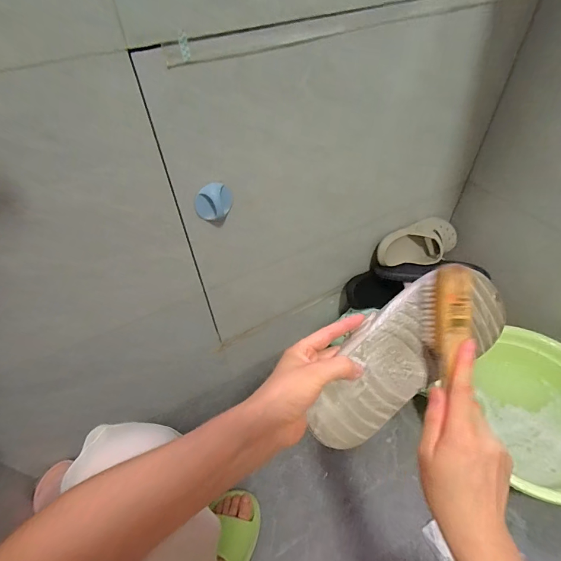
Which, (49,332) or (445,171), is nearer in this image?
(49,332)

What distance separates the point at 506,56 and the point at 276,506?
1.01 meters

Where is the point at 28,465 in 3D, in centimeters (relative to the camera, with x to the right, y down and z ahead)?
(-49.8, 36.5, 67.0)

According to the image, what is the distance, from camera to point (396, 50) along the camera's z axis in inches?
20.73

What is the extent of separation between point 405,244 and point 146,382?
0.69 metres

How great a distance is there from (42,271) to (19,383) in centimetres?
23.9

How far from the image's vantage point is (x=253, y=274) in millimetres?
696

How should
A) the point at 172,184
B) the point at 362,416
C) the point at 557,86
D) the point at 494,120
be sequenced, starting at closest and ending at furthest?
the point at 362,416
the point at 172,184
the point at 557,86
the point at 494,120

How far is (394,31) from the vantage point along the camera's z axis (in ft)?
1.65

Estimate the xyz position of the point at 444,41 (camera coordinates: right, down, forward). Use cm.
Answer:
(27.2, -39.6, 56.2)

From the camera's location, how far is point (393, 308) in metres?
0.35

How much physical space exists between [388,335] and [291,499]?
1.806 ft

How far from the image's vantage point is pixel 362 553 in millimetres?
644

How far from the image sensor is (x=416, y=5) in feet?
1.61

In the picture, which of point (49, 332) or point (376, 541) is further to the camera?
point (376, 541)

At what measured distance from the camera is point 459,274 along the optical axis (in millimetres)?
324

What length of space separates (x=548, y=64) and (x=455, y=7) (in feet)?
0.80

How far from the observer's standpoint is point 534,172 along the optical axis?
0.72 metres

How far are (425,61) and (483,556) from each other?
0.67 metres

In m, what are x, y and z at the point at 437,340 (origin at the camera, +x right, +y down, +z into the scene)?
(0.149, 0.057, 0.323)

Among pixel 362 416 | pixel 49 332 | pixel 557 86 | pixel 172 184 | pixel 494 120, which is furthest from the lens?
pixel 494 120

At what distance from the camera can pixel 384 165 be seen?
2.292 feet
